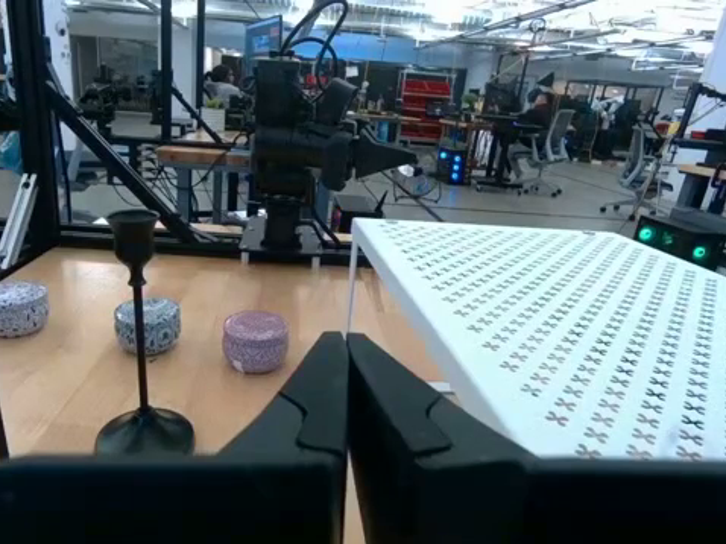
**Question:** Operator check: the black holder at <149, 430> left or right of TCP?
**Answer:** left

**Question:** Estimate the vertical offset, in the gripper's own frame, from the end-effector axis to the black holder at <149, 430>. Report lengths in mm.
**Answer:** down 170 mm

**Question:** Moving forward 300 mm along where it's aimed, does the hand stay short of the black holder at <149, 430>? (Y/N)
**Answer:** N

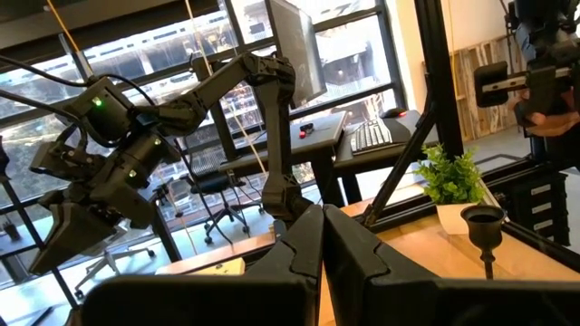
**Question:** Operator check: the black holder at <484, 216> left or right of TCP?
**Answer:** right

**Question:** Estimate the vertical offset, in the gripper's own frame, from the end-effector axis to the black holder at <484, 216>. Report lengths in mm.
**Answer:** down 67 mm

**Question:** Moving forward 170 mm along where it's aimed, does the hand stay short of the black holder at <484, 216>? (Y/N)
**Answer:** N

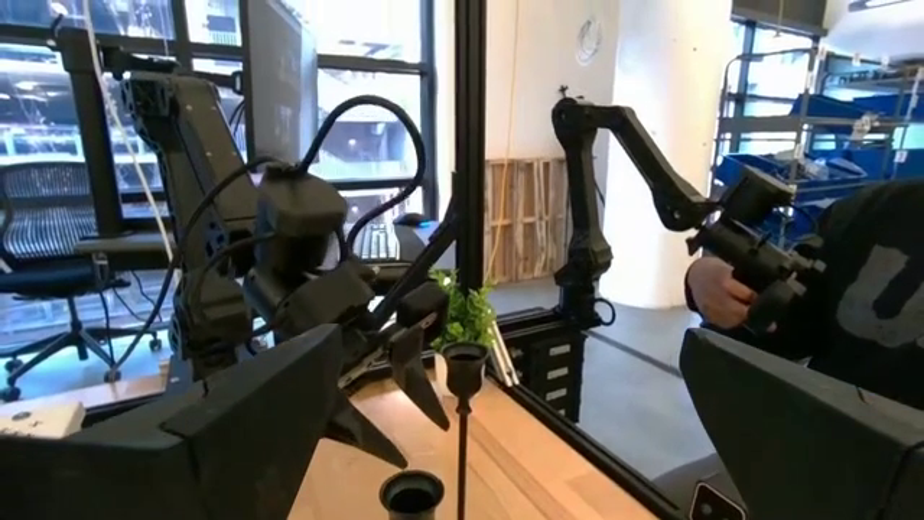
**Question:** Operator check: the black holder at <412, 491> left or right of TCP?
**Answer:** left

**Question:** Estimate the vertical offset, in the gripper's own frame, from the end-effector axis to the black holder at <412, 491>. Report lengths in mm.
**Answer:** down 138 mm

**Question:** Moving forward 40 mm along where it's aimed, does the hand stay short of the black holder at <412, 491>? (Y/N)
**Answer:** Y

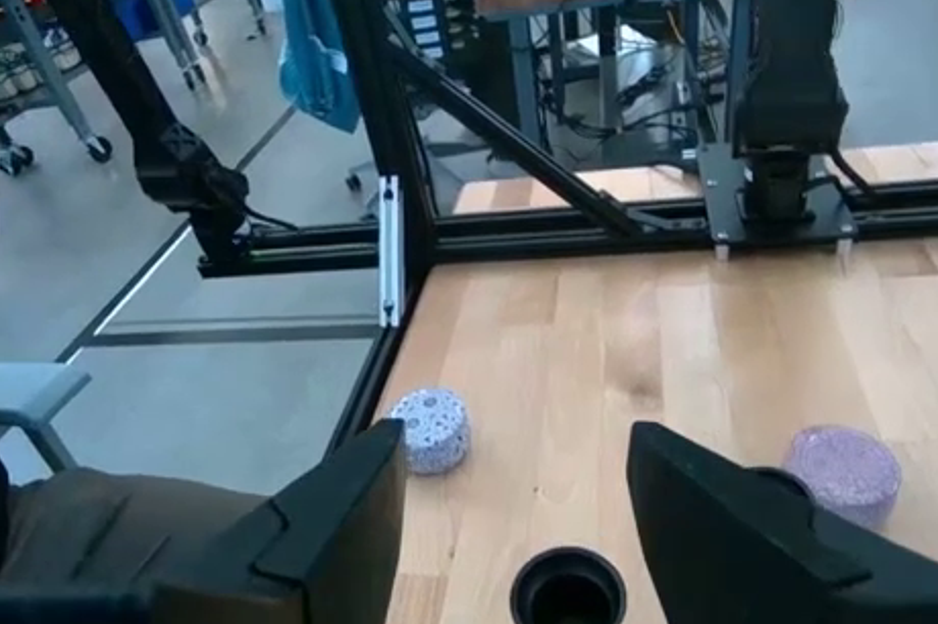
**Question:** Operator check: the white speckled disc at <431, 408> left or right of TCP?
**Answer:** left

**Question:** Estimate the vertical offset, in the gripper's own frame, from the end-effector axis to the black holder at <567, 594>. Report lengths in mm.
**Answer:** down 84 mm

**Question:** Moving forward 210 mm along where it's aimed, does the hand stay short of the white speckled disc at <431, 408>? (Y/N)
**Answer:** Y

